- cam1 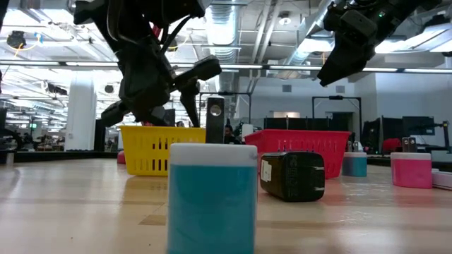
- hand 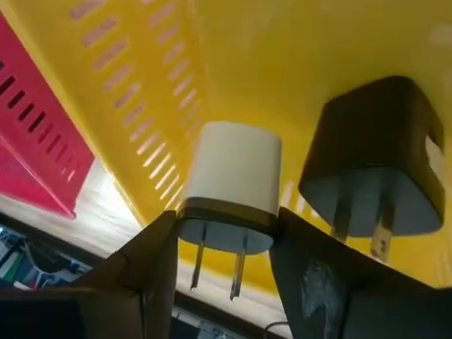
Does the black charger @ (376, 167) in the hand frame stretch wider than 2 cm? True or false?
true
